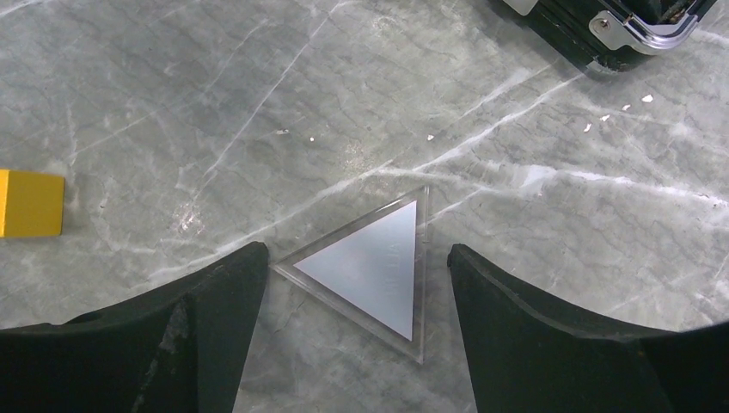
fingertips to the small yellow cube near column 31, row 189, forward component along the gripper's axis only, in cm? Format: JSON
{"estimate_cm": 1.3}

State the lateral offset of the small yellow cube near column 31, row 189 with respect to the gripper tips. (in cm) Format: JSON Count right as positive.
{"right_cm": -12.4}

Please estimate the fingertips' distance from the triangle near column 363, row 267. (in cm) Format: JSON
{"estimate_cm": 0.9}

